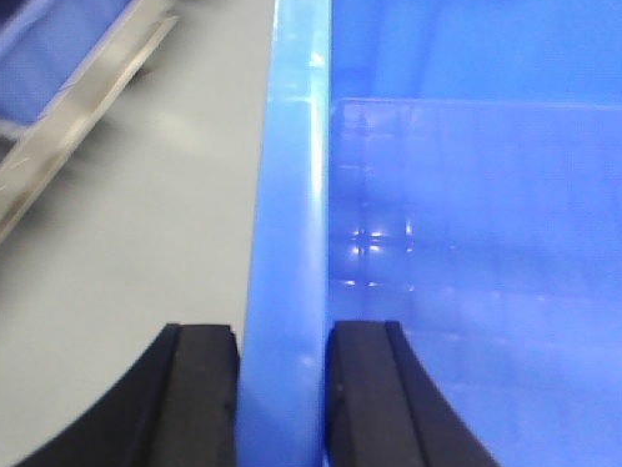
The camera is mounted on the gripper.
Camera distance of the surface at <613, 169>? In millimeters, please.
The surface at <613, 169> sits about 330 mm away.
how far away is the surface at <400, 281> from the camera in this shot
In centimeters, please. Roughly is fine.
About 30 cm from the camera.
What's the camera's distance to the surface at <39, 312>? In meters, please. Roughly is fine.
Its depth is about 1.09 m.
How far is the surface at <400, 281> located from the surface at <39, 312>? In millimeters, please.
Around 952 mm.
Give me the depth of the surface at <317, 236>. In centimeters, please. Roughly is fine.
I'd estimate 13 cm.
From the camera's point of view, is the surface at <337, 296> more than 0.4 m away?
No.
